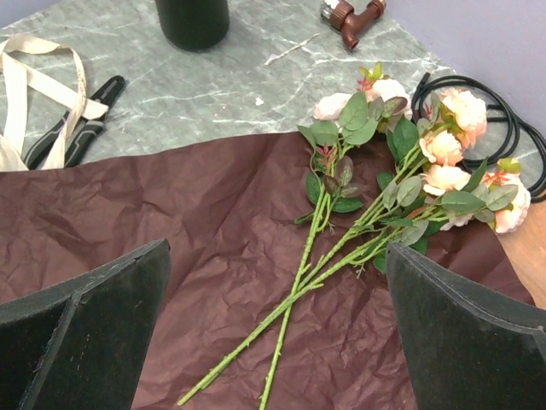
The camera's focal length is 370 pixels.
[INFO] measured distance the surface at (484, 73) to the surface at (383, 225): 0.289 metres
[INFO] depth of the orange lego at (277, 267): Not visible
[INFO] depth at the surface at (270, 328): 0.402 metres
